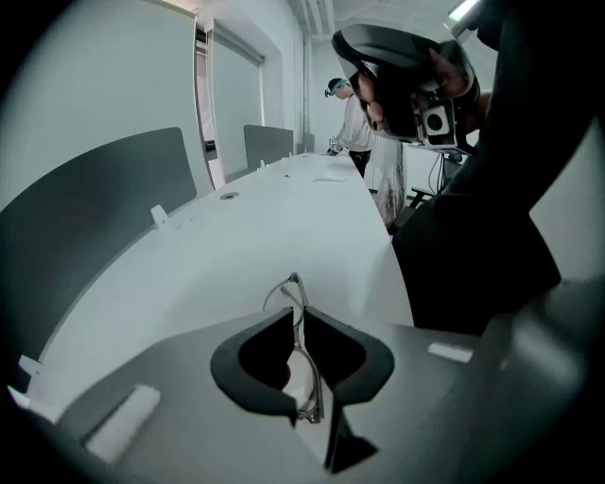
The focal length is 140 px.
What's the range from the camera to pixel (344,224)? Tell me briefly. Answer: 0.308 m, roughly.
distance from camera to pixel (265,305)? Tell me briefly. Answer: I'd estimate 0.163 m.
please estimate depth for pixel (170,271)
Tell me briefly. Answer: Its depth is about 0.198 m.
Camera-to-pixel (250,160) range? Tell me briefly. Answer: Around 0.672 m.
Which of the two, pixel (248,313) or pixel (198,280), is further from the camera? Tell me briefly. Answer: Pixel (198,280) is further.
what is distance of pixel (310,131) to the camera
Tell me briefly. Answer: That's 1.776 m.
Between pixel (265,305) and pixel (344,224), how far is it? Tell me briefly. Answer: Roughly 0.233 m in a straight line.
